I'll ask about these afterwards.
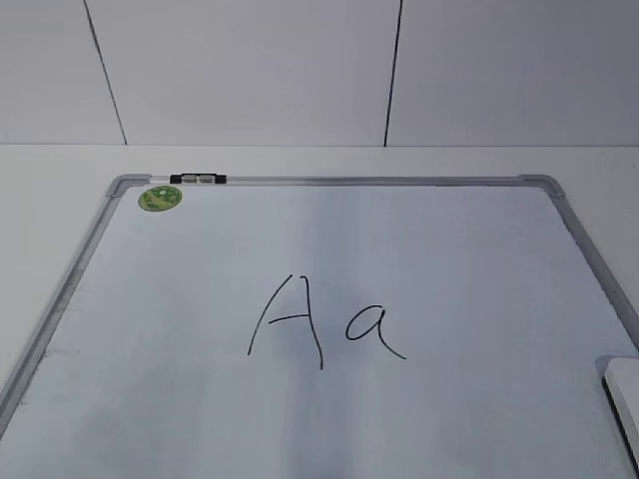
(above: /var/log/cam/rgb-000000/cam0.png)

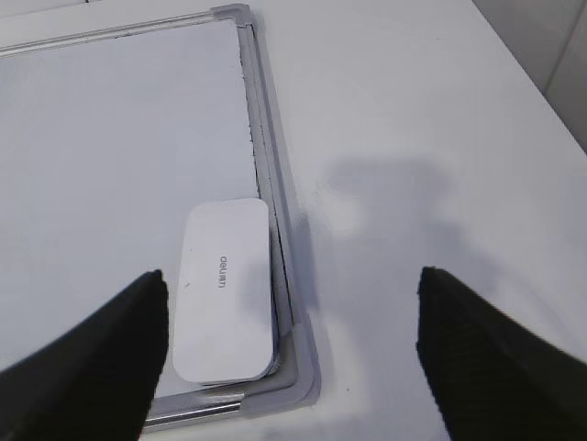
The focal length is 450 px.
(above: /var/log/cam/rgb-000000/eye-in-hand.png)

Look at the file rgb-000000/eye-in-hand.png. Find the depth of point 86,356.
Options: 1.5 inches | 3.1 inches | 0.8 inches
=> 3.1 inches
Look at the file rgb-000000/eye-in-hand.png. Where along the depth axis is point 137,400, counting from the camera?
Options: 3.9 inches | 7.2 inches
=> 3.9 inches
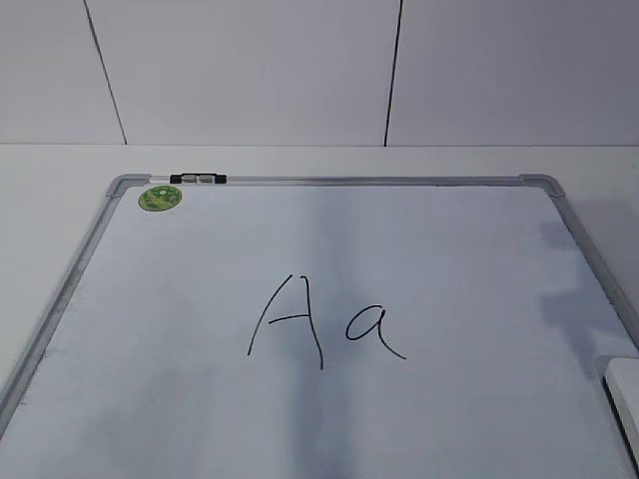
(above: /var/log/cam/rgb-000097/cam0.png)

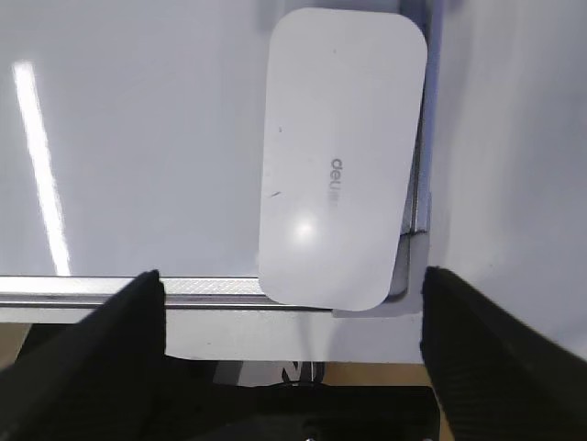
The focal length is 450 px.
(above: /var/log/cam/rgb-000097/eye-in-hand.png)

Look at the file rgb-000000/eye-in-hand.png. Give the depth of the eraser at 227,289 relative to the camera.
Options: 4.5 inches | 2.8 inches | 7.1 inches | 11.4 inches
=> 11.4 inches
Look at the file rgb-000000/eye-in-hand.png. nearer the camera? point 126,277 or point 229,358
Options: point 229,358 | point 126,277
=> point 229,358
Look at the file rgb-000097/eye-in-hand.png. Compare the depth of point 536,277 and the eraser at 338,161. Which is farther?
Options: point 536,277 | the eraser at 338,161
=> point 536,277
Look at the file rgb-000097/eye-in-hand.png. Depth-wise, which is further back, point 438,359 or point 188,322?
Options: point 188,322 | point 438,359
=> point 188,322
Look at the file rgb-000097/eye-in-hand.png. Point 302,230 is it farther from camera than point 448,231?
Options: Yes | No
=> No
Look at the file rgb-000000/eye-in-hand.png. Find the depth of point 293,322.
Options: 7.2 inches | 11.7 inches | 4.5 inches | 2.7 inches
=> 11.7 inches
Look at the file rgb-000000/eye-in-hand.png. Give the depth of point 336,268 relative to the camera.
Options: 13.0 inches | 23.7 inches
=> 13.0 inches
